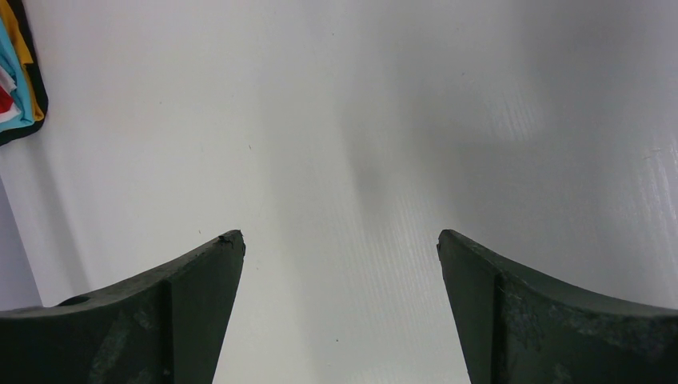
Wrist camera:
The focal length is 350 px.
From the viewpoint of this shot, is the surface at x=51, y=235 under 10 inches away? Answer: no
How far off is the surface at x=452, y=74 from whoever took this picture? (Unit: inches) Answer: 8.1 inches
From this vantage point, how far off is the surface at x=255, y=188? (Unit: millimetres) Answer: 305 millimetres
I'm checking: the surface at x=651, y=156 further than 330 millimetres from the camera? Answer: no
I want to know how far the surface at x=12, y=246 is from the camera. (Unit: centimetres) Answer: 67.9 centimetres
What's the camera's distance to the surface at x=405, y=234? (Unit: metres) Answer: 0.239 metres
